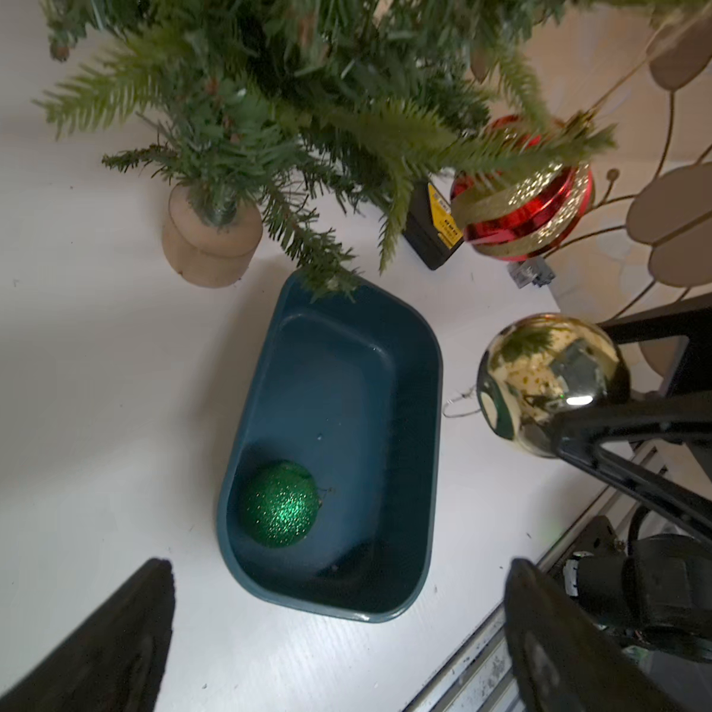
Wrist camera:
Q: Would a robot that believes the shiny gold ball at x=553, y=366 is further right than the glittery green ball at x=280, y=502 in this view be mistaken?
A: no
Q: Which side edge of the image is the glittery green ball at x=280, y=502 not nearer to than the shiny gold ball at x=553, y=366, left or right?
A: right
